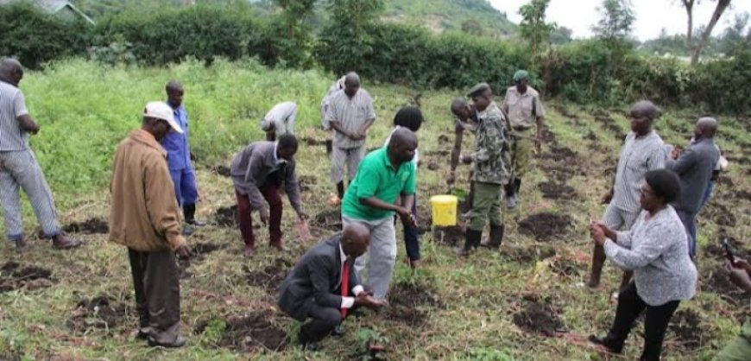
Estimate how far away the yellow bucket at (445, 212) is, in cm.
586.7
